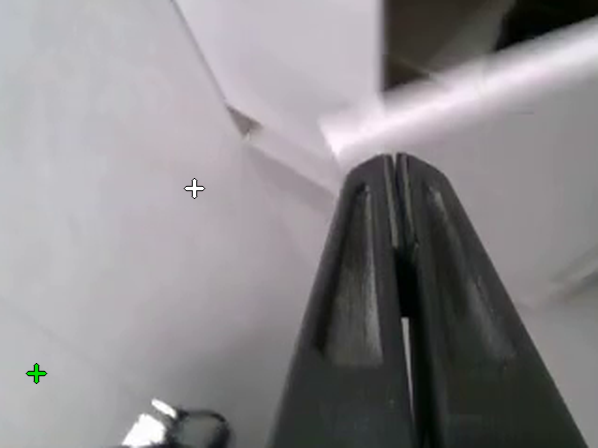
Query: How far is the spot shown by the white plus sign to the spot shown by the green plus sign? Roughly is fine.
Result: 17 in
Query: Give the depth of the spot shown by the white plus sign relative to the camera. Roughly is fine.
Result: 44 in
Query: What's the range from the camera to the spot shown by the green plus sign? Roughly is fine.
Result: 44 in
